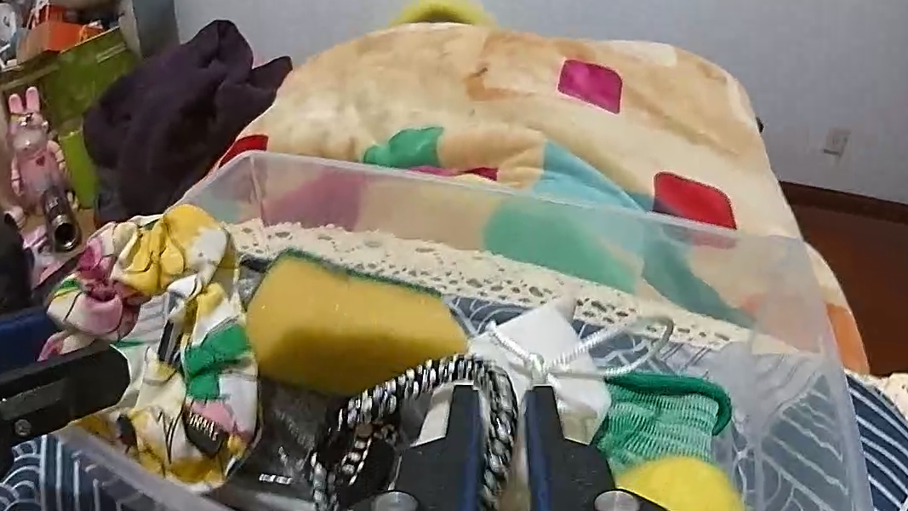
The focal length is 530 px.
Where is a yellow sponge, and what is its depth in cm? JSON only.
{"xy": [323, 329], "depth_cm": 14.2}
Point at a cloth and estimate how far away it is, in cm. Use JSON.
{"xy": [158, 129], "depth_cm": 57.9}
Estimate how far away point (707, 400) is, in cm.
18.4
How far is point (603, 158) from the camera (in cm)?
51.0
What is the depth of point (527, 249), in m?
0.274
